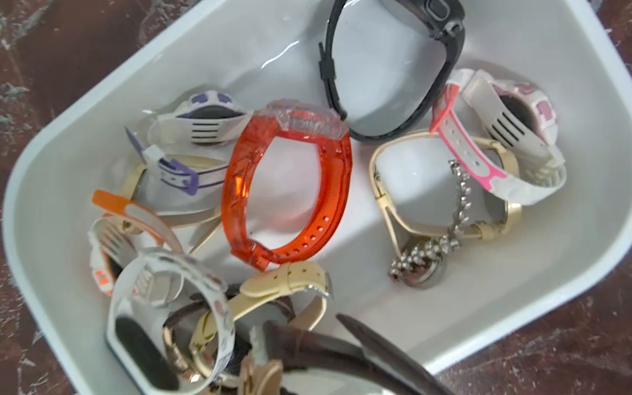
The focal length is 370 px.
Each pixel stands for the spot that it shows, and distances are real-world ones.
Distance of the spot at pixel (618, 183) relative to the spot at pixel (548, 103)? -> ~3.9 cm
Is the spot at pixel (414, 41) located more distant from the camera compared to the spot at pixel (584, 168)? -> Yes
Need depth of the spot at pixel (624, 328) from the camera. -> ~22.5 cm
